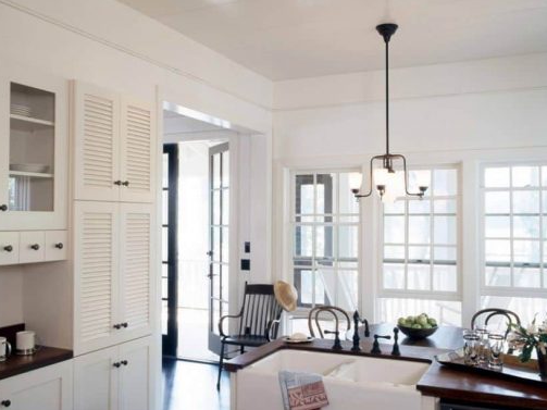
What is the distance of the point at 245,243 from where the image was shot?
18.3 ft

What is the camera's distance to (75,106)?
295 centimetres

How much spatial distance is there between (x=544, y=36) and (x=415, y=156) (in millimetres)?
1405

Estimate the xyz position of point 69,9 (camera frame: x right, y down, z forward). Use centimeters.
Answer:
(-116, -111, 306)

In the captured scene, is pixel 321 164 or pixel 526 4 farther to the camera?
pixel 321 164

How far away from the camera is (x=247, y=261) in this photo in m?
5.54

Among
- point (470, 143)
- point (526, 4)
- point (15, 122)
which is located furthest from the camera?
point (470, 143)

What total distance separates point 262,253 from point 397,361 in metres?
2.79

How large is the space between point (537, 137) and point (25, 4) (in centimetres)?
401

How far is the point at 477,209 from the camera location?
482cm

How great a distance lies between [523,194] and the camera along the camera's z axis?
4.76m

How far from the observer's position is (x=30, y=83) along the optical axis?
2716mm

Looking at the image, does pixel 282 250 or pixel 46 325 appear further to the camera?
pixel 282 250

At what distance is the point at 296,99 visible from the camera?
547cm

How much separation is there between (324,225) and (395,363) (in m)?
2.70

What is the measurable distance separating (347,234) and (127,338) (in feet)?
8.64

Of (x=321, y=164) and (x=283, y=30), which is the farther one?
(x=321, y=164)

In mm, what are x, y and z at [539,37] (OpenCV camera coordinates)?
(2060, -1295, 4210)

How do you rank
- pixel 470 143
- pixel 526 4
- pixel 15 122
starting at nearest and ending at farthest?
pixel 15 122 < pixel 526 4 < pixel 470 143

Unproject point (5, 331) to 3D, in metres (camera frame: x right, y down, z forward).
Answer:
(-1.45, 0.68, 2.91)

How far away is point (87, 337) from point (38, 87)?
1372 mm

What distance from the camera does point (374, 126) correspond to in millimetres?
5173

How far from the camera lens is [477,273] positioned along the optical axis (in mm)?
4802
